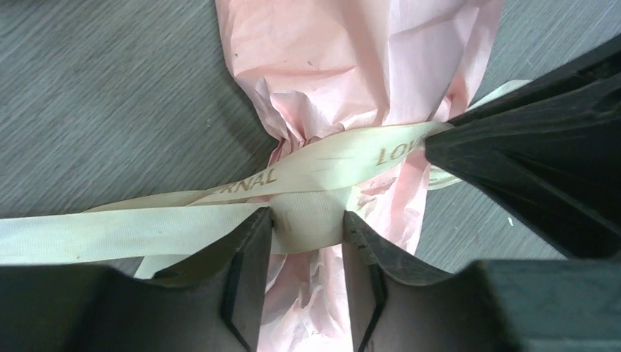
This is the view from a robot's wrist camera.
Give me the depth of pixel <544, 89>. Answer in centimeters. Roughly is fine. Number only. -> 12
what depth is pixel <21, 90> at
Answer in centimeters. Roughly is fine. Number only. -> 16
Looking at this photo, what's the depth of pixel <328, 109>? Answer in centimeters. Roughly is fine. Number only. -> 13
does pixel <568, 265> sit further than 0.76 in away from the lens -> yes
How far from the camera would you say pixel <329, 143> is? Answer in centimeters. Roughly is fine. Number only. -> 13
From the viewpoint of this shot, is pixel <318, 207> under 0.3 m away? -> yes
